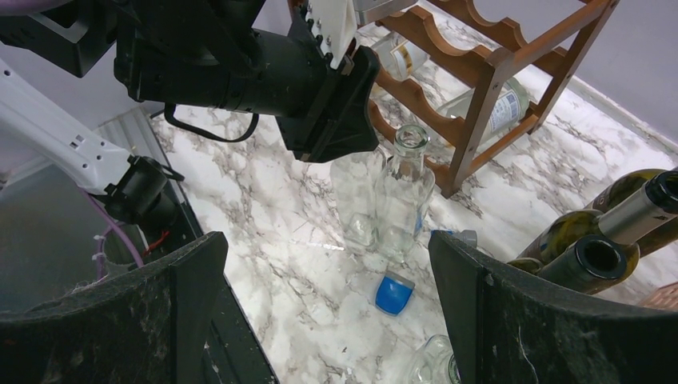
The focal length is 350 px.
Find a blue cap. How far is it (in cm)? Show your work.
Location: (396, 287)
Edges: (384, 311), (401, 277)
Apparent size = √((401 − 384)² + (311 − 277)²) = 38 px
True size ≈ 5.2 cm
Depth = focal length × true size ÷ apparent size = 350 × 5.2 ÷ 38 = 47.9 cm
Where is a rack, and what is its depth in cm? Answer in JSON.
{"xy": [484, 67], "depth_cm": 34.3}
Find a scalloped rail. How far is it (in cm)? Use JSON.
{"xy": [412, 23], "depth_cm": 39.9}
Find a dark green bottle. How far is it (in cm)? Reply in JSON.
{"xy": [662, 236], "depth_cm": 32.6}
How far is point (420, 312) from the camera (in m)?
0.479
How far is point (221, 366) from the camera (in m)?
0.465
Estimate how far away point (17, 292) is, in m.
0.543
